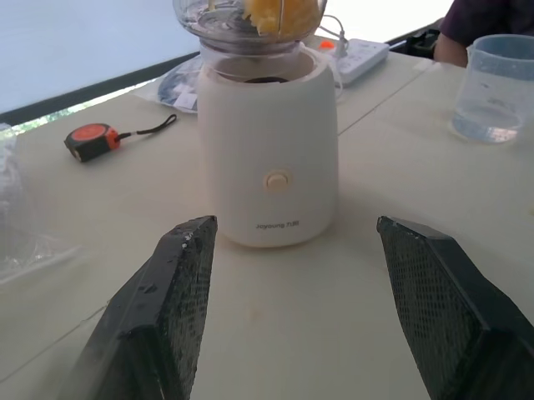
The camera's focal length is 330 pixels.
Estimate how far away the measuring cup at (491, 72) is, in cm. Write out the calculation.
Actual span ≈ 13.3 cm
Opposite edges: (491, 35), (491, 143)
Span in the image = 143 - 35 = 108 px
Distance from the camera = focal length · actual span / span in the image = 330 · 13.3 / 108 = 40.6 cm
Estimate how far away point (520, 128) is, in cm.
41.5
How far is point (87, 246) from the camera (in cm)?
33.4
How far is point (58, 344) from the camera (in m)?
0.259
